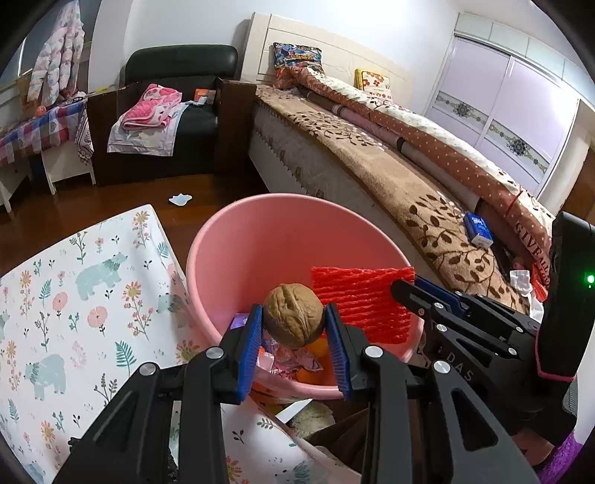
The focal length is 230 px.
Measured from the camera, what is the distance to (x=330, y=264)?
31.0 cm

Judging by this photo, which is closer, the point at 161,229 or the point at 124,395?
the point at 124,395

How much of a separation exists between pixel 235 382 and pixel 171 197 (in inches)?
44.70

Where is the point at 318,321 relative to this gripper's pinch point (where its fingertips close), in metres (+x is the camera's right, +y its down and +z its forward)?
(0.012, 0.000, -0.019)

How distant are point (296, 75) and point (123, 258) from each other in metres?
1.438

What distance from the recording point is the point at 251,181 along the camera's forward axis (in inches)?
48.32

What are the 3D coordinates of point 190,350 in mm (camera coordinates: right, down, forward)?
(-79, 74, 148)

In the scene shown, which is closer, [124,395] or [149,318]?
[124,395]

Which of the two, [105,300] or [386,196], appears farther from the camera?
[386,196]

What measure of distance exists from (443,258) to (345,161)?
0.337 meters

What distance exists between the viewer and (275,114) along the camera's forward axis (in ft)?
2.824

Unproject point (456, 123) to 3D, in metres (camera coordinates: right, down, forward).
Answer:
(1.904, -1.531, 1.897)

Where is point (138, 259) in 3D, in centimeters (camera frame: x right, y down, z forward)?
(-15.4, 0.7, 18.8)

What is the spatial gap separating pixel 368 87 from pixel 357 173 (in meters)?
1.669

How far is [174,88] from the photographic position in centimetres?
100.8

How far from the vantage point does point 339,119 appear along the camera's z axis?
804 millimetres

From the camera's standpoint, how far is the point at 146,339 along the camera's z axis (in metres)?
0.147

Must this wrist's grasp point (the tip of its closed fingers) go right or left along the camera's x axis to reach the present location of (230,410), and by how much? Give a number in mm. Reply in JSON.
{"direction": "left", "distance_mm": 44}

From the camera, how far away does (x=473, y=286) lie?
0.985ft

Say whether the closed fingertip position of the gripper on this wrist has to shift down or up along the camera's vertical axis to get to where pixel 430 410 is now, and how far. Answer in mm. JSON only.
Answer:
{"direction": "down", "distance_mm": 17}

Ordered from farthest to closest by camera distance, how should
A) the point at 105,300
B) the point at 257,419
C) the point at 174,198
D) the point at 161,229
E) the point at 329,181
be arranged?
the point at 174,198, the point at 329,181, the point at 161,229, the point at 105,300, the point at 257,419

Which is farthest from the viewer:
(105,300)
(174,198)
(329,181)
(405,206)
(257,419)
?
(174,198)

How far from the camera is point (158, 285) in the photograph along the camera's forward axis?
0.580ft

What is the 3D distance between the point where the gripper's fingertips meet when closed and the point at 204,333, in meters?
0.062

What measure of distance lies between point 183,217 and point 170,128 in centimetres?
46.0

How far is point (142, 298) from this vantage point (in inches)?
6.58

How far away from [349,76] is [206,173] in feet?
4.909
